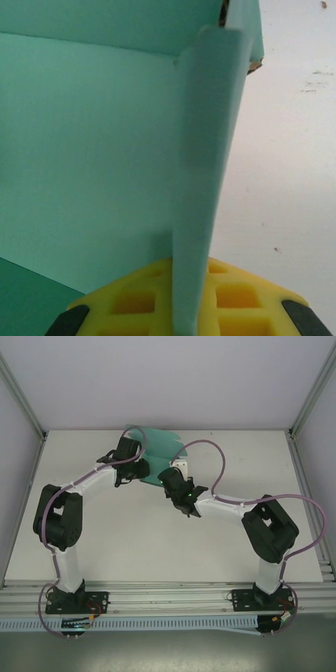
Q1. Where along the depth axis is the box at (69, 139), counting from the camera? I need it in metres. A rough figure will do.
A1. 0.13m

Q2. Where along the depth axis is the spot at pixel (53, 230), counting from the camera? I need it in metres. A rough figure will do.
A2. 0.13m

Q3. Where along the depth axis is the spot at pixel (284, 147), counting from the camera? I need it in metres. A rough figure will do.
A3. 0.24m

